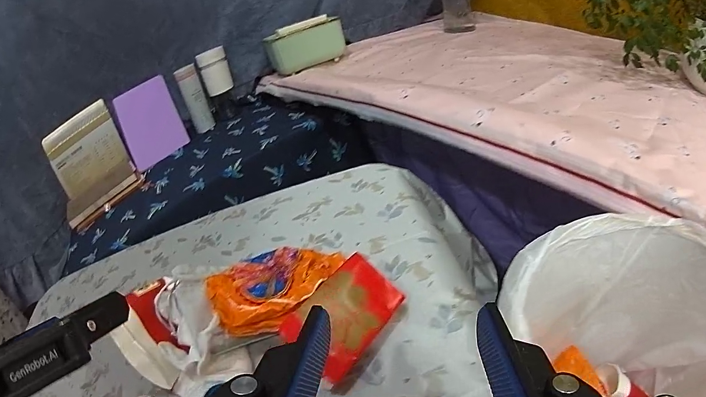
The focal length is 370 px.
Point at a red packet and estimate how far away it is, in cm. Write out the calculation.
Location: (359, 300)
Edges: (315, 291), (371, 343)
Apparent size = sqrt((371 - 315)**2 + (343 - 291)**2) = 76 px
Real size ~ 5.3 cm
Depth = focal length * real size / apparent size = 370 * 5.3 / 76 = 25.8 cm
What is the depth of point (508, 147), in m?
0.40
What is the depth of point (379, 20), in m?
1.03
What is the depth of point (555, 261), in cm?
29.1
